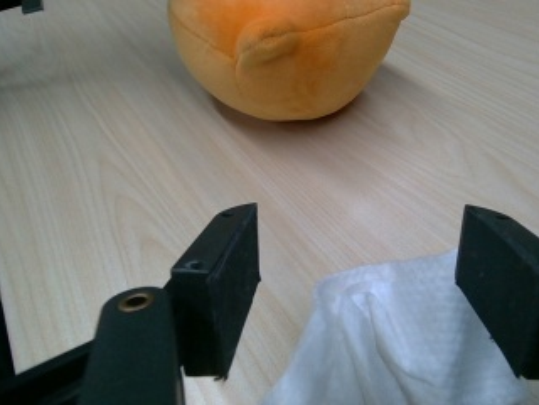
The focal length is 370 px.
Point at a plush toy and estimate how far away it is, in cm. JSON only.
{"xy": [282, 56], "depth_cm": 18.4}
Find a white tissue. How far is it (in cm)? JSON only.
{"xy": [396, 348], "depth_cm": 13.2}
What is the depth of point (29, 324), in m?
0.168
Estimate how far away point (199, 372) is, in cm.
7.2
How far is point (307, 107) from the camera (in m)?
0.215
